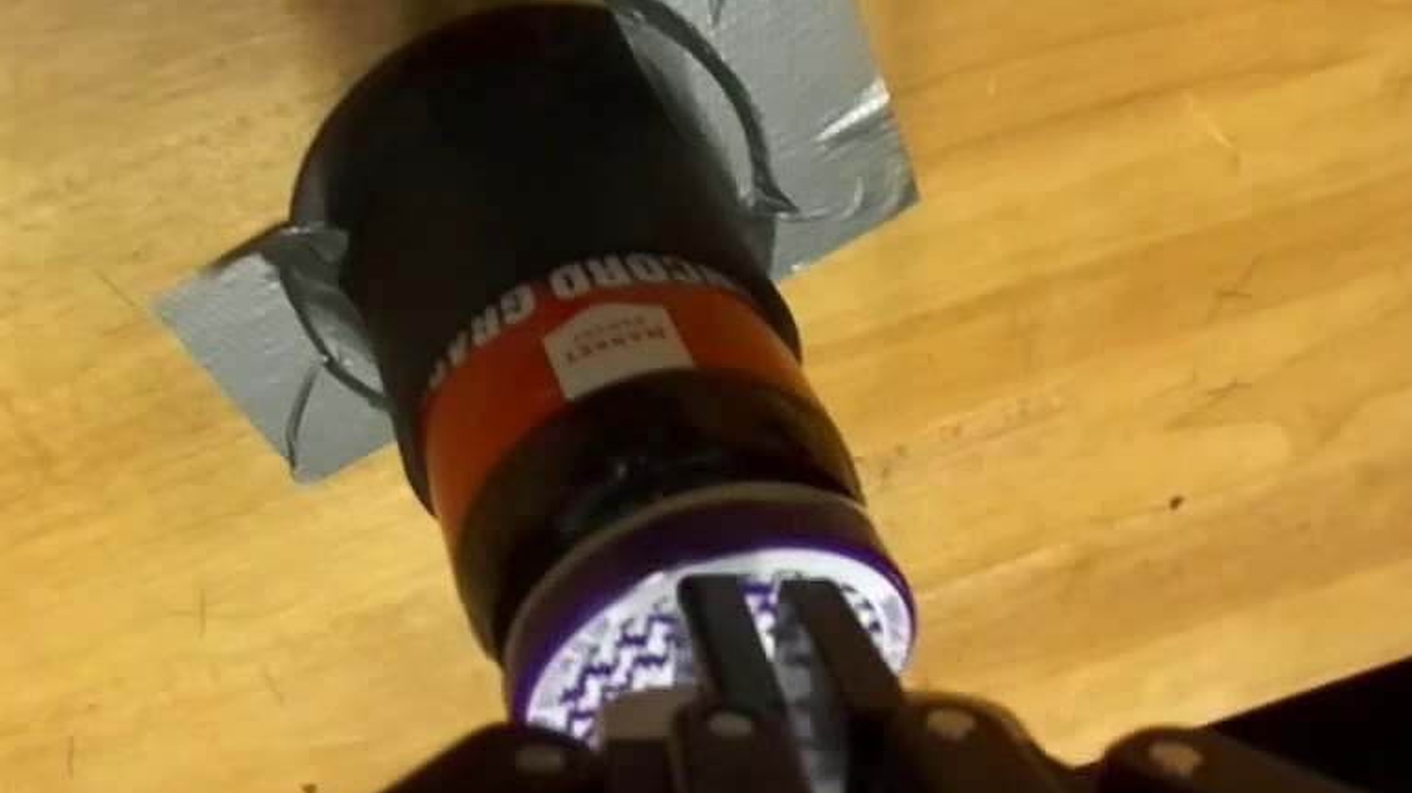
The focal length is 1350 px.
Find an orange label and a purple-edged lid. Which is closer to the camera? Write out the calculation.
Orange label: at (626, 317), depth ≈ 22.3 cm
Purple-edged lid: at (593, 652), depth ≈ 19.8 cm
Depths: 19.8 < 22.3
Closer: purple-edged lid
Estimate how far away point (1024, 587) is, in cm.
45.6
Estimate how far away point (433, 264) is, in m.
0.252
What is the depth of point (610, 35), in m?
0.278
